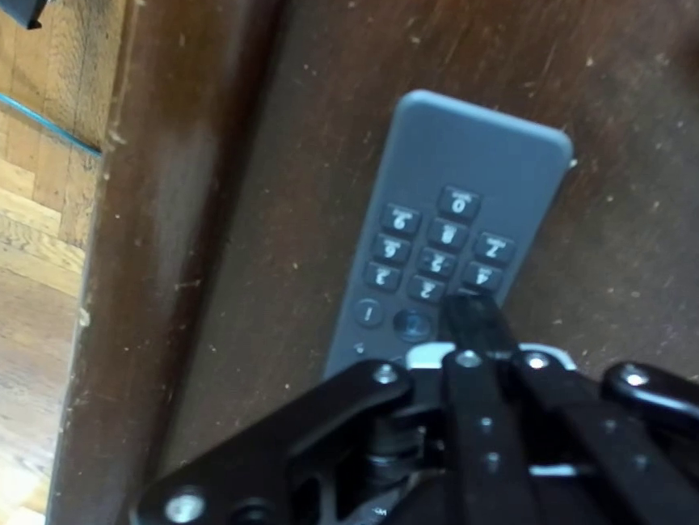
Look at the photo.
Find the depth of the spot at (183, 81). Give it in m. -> Around 0.158 m.
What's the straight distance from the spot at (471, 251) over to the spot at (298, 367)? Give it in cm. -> Estimated: 9.0 cm.
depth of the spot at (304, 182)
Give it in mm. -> 189 mm or so.
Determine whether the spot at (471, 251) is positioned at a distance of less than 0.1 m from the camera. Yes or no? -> no
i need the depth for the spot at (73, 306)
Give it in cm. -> Approximately 109.2 cm.
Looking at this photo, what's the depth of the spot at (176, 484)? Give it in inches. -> Around 3.5 in.
